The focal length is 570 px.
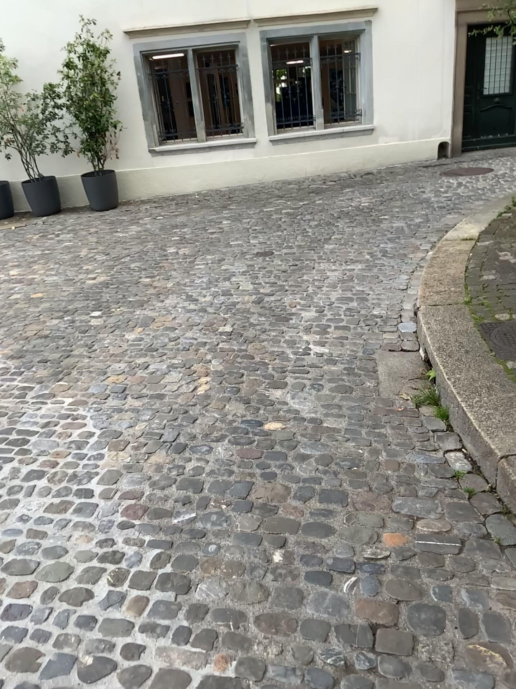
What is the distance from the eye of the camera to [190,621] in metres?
1.77

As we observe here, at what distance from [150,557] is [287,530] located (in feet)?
1.66

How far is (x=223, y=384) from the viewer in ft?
10.7

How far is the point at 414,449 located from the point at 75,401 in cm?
187

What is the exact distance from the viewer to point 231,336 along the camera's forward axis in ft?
12.6

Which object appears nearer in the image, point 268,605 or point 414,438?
point 268,605

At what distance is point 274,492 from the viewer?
7.71 feet

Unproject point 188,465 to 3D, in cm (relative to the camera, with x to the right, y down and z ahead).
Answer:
(-31, 58, 257)

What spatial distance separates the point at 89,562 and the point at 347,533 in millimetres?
941

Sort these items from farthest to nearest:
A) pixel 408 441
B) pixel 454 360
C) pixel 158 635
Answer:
1. pixel 454 360
2. pixel 408 441
3. pixel 158 635

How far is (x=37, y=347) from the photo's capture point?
13.4 ft

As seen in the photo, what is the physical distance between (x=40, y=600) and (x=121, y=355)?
1.99m

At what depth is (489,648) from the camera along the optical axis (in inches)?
64.2

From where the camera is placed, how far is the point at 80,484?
2.51 meters

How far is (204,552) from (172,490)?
1.36 feet

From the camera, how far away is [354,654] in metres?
1.62

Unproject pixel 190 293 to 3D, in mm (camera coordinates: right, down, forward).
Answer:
(-538, -355, 4660)

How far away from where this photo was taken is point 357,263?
4.87 metres

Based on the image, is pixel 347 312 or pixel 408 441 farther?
pixel 347 312

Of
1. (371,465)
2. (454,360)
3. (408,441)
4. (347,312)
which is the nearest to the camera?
(371,465)

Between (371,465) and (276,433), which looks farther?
(276,433)

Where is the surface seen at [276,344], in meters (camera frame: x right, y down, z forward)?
(0.13, 0.05, 3.68)

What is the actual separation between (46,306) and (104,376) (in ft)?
5.63
